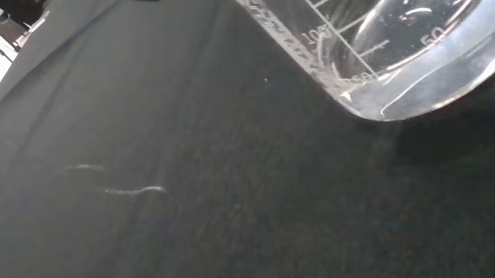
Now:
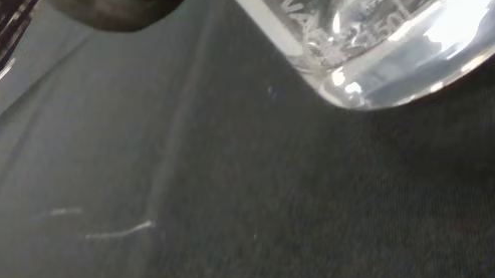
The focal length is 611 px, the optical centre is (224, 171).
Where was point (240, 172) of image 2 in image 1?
[233, 150]
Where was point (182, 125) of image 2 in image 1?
[192, 102]
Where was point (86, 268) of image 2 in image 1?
[103, 219]
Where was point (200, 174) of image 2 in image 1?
[202, 148]
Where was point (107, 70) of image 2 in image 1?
[134, 38]
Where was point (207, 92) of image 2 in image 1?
[216, 74]
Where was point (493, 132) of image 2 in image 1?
[417, 143]
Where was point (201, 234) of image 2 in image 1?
[197, 200]
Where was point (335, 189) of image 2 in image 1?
[302, 174]
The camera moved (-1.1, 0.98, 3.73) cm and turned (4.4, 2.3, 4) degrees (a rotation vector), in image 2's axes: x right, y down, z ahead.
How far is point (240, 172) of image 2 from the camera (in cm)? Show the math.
Match in image 1: (233, 150)
Lens distortion: small
Without the rotation = (233, 150) rotated by (-4.4, -2.3, -4) degrees = (209, 197)
Shift in x = 209 - 240 = -31 px
Pixels from centre = 209 - 224 = -15 px
Depth = (focal length * move right - pixels from centre * move ahead) / shift = (611 * (-1.1) - (-15) * 3.73) / (-31) = (-672.1 - (-55.95)) / (-31) = -616.15 / (-31) = 19.9 cm
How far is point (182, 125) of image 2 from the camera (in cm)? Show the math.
Match in image 1: (192, 102)
Lens distortion: small
Without the rotation = (192, 102) rotated by (-4.4, -2.3, -4) degrees = (164, 152)
Shift in y = 152 - 125 = 27 px
Pixels from centre = 152 - 171 = -19 px
Depth = (focal length * move down - pixels from centre * move ahead) / shift = (611 * 0.98 - (-19) * 3.73) / 27 = (598.78 - (-70.87)) / 27 = 669.65 / 27 = 24.8 cm
